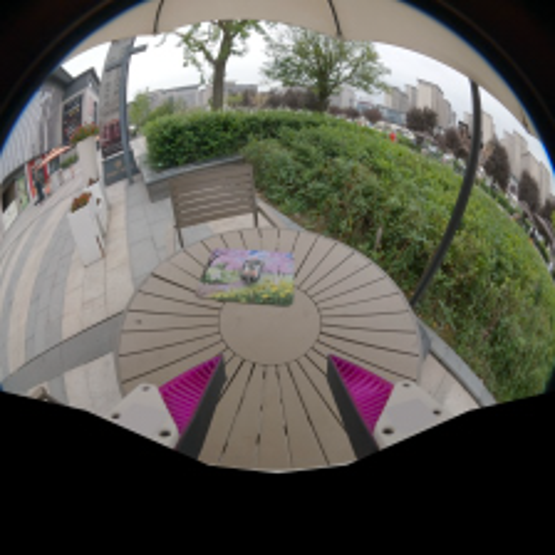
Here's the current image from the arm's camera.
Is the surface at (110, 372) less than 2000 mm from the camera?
Yes.

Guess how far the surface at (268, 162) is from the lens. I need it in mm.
2565

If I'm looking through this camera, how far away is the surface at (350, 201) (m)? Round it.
1.98

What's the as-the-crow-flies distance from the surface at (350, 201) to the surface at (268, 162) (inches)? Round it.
50

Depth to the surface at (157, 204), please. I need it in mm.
2666

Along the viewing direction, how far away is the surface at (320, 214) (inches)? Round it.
92

